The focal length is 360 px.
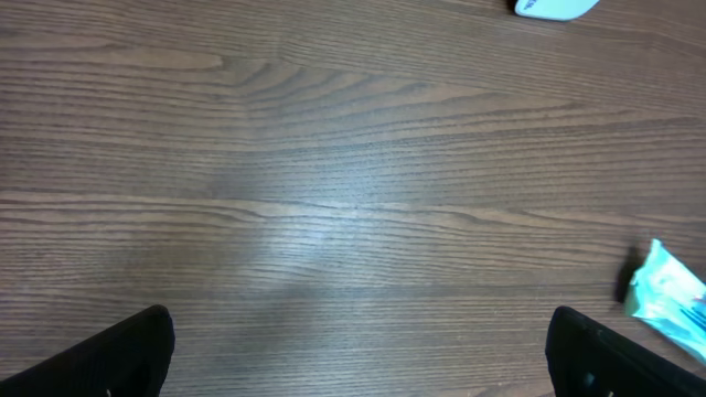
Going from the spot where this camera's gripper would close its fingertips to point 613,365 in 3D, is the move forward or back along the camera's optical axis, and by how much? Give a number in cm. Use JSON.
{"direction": "back", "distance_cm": 2.9}

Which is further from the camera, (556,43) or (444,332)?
(556,43)

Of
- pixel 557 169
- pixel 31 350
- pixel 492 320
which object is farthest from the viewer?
pixel 557 169

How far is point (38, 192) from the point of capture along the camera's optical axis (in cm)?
25.7

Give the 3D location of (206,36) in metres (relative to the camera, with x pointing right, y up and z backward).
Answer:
(-0.125, 0.137, -0.299)

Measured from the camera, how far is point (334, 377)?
0.954 ft

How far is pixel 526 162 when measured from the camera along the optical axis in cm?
36.0

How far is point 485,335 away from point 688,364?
0.245m

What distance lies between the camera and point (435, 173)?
33.4 cm

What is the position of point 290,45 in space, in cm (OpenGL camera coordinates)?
(-5.7, 13.6, -31.6)

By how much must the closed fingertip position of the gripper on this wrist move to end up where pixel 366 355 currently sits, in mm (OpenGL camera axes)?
(11, -97, -204)

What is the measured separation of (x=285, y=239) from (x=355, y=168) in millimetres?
87

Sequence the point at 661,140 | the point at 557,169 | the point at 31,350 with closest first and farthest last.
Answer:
the point at 31,350 → the point at 557,169 → the point at 661,140

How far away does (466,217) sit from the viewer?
336mm

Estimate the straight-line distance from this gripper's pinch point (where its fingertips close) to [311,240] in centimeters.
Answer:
20.7

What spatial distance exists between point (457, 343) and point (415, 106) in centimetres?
22.0

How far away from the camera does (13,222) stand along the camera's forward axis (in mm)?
251

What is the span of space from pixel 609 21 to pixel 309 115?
0.376 metres

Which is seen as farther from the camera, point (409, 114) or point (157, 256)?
point (409, 114)

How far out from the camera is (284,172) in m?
0.300

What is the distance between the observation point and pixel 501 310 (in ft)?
1.094

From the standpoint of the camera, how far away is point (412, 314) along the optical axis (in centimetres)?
31.2

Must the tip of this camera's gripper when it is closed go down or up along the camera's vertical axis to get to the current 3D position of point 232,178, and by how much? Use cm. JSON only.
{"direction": "up", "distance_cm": 5.1}

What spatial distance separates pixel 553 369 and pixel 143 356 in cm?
9.5

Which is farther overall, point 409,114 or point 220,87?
point 409,114

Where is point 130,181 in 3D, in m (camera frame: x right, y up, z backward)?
(-0.172, 0.014, -0.272)

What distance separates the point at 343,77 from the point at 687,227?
420 mm
